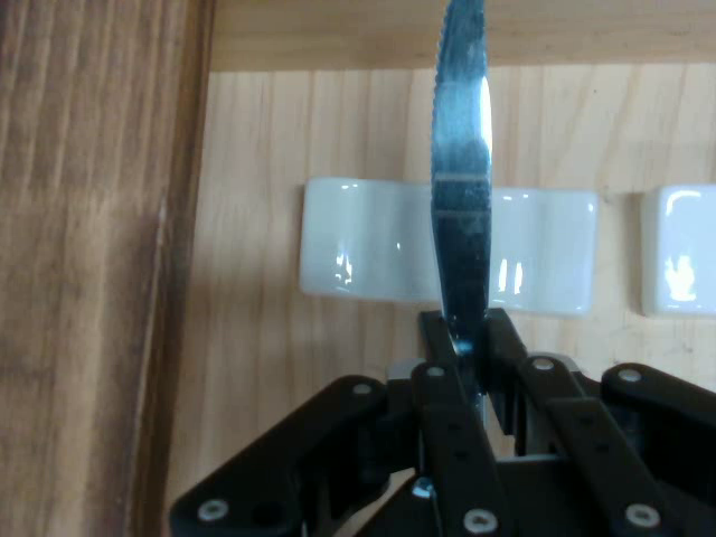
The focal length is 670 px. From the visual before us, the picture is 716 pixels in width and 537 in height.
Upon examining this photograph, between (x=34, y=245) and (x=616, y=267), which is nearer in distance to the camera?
(x=34, y=245)

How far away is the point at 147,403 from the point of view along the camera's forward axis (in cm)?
15.2

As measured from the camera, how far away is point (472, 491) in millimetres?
98

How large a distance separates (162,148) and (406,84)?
130 mm

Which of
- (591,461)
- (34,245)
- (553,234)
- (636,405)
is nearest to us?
(591,461)

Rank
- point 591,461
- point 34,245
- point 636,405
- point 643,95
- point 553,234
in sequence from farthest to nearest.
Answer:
point 643,95
point 553,234
point 34,245
point 636,405
point 591,461

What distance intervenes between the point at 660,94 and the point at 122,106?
0.187 m

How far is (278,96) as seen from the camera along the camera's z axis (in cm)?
27.4

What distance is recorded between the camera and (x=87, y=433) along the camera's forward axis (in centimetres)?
15.2

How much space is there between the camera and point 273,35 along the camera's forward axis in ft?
0.808

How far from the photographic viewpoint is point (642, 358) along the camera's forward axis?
9.18 inches

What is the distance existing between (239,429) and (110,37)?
0.148 metres

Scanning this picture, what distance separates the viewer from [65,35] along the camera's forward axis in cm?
17.1

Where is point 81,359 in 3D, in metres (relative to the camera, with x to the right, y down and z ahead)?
(-0.063, 0.021, 0.155)

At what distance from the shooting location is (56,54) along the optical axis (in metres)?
0.170

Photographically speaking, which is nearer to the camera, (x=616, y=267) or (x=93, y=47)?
(x=93, y=47)

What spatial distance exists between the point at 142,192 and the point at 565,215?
0.451ft

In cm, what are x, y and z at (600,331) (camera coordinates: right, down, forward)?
(8.4, 2.2, 23.7)

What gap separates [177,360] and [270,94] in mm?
145

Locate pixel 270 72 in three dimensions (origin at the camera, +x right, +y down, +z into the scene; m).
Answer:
(-0.036, -0.079, 0.276)

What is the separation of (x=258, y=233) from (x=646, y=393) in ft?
0.546

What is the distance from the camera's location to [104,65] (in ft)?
0.549

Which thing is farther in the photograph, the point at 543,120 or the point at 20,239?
the point at 543,120
